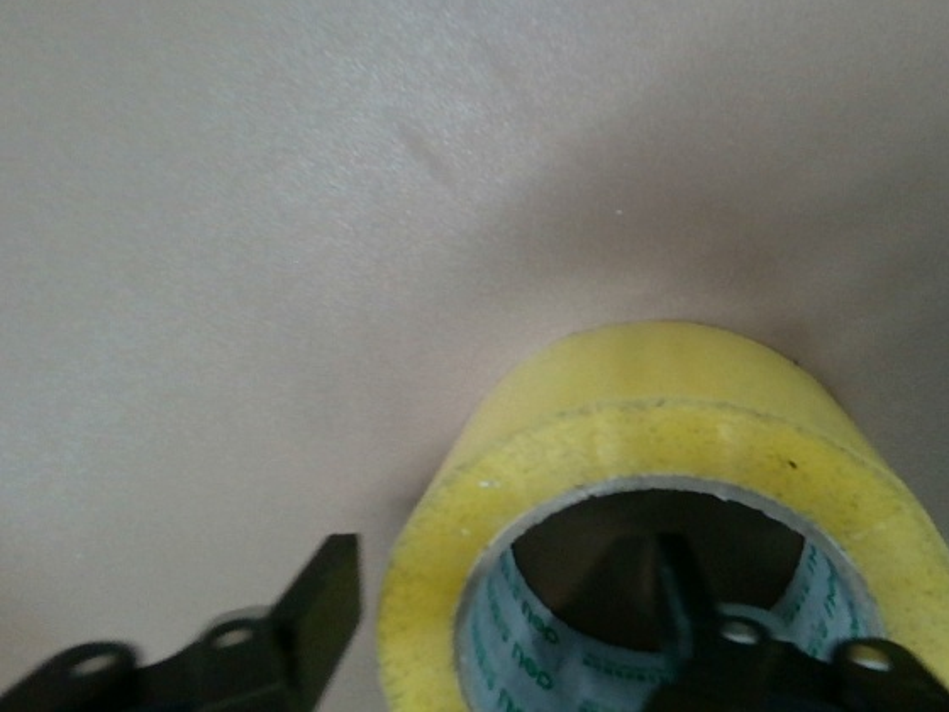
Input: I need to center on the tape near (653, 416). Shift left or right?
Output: right
